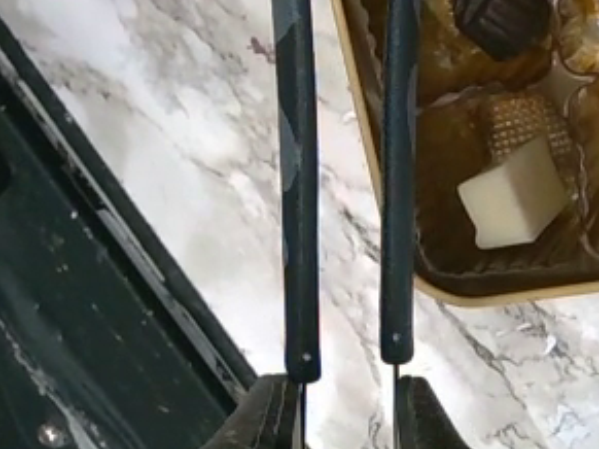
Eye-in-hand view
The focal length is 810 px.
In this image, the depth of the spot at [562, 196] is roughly 8 inches.
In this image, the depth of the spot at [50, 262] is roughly 13 inches.
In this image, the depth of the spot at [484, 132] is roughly 8 inches.
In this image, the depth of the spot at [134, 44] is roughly 11 inches.
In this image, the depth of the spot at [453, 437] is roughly 4 inches.
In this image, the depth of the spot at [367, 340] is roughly 11 inches.
